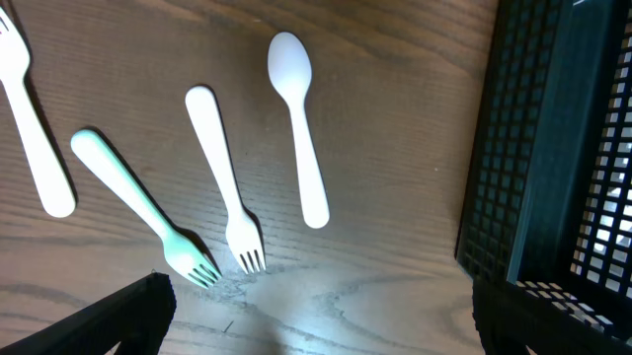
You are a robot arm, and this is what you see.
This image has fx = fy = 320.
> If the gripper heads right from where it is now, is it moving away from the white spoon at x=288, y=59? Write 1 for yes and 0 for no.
1
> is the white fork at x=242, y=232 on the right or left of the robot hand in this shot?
left
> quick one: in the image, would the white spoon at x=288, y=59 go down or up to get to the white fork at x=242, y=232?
down
